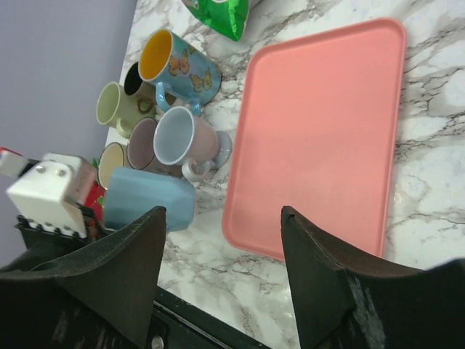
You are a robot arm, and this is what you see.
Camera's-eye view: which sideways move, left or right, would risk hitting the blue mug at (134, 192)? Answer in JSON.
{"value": "left"}

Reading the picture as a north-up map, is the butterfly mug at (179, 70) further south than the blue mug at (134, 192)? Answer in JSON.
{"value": "no"}

